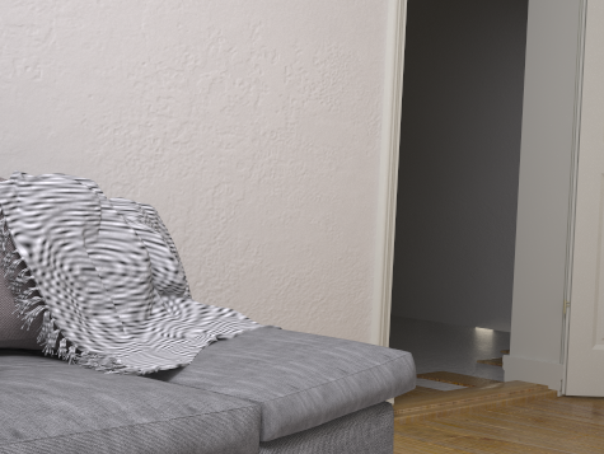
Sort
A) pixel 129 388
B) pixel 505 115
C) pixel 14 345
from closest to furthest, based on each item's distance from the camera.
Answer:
pixel 129 388 < pixel 14 345 < pixel 505 115

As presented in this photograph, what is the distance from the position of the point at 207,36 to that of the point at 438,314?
4562 mm

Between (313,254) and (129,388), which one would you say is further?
(313,254)

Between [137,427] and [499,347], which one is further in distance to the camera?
[499,347]

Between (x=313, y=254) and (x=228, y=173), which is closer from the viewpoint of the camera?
(x=228, y=173)

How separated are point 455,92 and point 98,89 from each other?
15.4 ft

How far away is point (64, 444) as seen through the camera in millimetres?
1801

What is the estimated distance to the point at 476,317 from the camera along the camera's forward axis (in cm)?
740

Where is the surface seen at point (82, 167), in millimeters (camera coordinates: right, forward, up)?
(-585, 3133, 162)

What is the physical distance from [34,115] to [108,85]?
24 centimetres

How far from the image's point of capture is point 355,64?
382cm

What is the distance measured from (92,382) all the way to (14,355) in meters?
0.45

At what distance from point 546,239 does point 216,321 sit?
2523 mm

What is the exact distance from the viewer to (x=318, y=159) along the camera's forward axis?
3725 mm

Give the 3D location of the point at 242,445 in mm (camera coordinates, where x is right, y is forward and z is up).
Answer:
(-103, 2031, -387)

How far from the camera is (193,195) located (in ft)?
11.1

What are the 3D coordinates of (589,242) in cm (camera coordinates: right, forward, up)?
(122, 468, -7)

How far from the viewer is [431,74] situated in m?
7.71

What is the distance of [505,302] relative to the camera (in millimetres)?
7220

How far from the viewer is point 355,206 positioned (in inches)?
152

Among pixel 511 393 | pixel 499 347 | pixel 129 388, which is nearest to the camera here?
pixel 129 388

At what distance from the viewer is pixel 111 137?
319 centimetres

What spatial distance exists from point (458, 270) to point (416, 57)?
1525 mm
